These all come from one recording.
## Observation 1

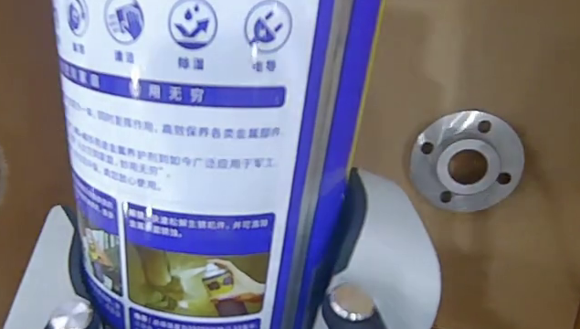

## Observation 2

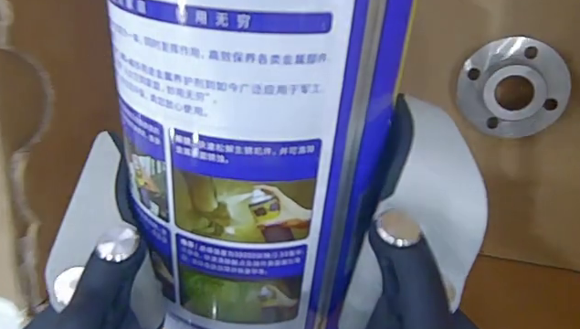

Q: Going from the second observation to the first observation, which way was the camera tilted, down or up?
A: up
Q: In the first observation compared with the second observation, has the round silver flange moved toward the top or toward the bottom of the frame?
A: toward the bottom
